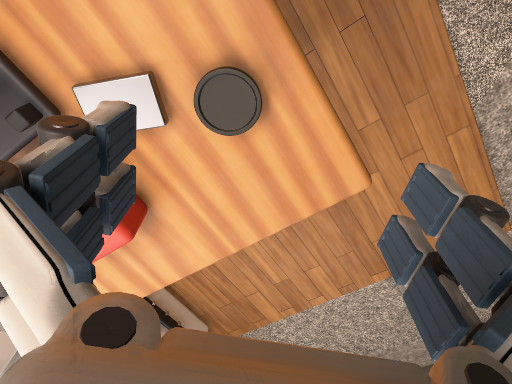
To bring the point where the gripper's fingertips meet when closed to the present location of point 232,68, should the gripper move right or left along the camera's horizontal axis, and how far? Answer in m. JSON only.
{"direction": "left", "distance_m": 0.030}

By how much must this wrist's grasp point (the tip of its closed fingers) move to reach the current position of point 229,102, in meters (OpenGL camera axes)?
(-0.035, 0.092, -0.204)

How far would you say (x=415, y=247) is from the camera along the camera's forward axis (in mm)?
135

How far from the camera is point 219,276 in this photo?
168.7 cm

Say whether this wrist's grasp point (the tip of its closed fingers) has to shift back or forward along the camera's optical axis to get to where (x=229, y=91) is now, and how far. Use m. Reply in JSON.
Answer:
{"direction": "forward", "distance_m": 0.198}

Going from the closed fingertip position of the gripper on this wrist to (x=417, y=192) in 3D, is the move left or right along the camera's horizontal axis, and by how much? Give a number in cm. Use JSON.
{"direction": "right", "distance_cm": 6.1}

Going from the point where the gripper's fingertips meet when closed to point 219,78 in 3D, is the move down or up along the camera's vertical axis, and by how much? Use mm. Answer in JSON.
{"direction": "up", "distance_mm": 114}

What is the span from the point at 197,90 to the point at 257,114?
6.9 cm

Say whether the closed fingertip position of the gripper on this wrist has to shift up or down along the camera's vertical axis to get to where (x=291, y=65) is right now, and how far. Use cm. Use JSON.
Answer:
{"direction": "up", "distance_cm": 13.0}

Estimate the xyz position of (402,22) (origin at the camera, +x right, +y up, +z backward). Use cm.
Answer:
(47.2, 54.6, -105.0)

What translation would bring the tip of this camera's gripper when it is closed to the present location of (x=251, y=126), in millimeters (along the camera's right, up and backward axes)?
(-11, 69, -216)

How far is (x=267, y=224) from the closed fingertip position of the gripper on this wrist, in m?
0.318

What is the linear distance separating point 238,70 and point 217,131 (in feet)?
0.233

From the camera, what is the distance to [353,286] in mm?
1696

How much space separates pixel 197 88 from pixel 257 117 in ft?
0.232

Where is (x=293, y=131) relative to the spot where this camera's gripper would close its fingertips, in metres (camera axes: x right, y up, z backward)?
(0.038, 0.067, -0.239)

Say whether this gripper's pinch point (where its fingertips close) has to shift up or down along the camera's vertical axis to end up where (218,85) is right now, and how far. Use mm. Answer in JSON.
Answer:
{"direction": "up", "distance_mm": 108}

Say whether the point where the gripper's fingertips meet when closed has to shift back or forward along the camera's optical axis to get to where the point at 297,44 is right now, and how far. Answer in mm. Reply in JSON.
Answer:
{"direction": "forward", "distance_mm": 194}

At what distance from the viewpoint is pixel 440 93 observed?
1.165m

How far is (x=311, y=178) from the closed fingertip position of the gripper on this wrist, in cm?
28.0
